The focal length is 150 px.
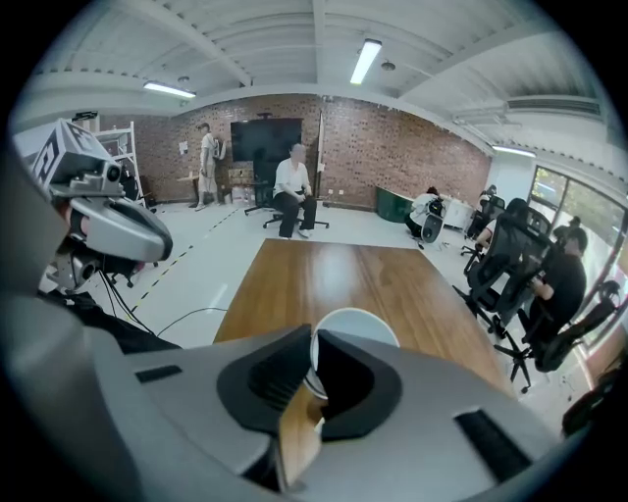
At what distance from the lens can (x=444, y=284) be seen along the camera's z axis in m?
0.348

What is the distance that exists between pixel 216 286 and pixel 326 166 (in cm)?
303.4

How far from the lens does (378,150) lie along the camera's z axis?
271.5cm

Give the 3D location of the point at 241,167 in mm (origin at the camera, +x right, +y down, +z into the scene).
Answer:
(-1590, -1834, 2919)

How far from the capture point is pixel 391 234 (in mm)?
2409

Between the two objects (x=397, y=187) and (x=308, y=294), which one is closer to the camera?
(x=308, y=294)

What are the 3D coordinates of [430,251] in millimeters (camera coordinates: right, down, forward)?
(1885, 52, 2004)

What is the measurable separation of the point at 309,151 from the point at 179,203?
3957 mm

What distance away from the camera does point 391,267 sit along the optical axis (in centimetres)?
41.1

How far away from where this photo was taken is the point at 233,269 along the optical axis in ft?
4.708

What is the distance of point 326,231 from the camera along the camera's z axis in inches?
90.77

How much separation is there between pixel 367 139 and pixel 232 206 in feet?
10.974

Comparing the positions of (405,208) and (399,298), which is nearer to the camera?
(399,298)

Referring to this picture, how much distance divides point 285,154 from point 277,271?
2512 millimetres

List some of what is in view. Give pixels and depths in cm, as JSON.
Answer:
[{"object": "table", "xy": [343, 276], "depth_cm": 37.1}]

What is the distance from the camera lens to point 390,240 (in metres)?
2.219

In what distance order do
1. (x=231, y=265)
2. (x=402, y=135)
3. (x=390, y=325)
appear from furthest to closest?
1. (x=402, y=135)
2. (x=231, y=265)
3. (x=390, y=325)

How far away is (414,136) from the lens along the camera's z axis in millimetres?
2449
